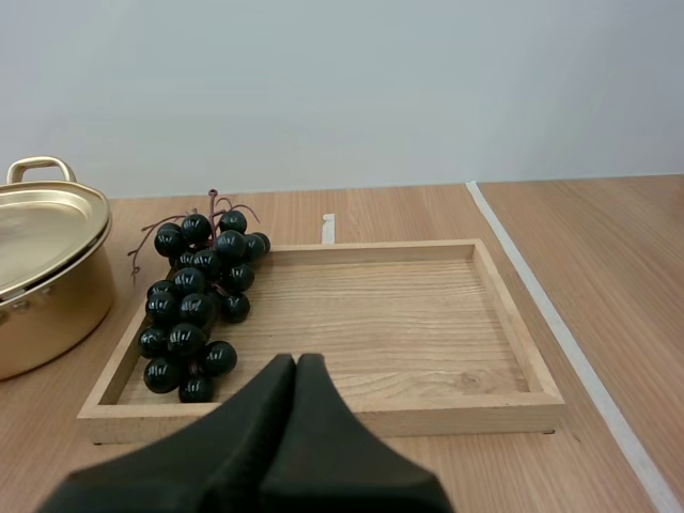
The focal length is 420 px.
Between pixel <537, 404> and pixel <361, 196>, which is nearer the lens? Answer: Pixel <537, 404>
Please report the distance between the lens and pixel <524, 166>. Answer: 46.4 centimetres
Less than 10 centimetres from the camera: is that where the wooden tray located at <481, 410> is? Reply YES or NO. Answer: NO
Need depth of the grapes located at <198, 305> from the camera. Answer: 24.3 centimetres
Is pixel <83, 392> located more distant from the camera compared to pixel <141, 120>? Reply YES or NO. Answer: NO
